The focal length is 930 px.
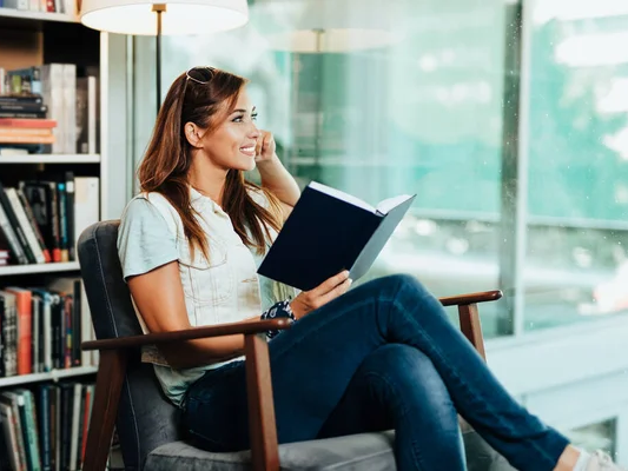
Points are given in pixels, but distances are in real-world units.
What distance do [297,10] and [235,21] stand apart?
180mm

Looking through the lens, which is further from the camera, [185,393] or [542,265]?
[542,265]

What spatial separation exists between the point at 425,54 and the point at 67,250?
3.90 feet

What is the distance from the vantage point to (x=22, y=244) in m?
2.67

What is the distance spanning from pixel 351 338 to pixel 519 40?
1256 millimetres

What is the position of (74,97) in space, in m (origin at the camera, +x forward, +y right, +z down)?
(2.75, -0.71, -0.41)

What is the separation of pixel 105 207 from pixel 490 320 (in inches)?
47.0

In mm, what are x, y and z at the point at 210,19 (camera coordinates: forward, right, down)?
(2642, -295, -615)

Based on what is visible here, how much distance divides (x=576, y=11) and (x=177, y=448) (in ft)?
5.16

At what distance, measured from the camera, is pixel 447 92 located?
2.60 metres

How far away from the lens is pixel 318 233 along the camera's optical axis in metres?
1.71

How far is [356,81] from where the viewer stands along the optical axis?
2582mm

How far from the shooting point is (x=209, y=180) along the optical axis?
205cm

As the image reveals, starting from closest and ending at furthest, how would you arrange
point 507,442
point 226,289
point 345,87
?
point 507,442 → point 226,289 → point 345,87

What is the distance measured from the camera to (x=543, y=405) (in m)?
2.75

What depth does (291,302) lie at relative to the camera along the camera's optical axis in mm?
1844

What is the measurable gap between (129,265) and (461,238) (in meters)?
1.12

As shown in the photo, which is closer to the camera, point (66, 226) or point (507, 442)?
point (507, 442)

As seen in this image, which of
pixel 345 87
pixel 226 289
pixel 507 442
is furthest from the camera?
pixel 345 87

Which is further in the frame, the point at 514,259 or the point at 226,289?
the point at 514,259

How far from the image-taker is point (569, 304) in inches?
105

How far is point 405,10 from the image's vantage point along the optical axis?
8.45 ft

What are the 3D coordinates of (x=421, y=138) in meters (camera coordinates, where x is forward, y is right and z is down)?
(2.61, 0.30, -0.27)
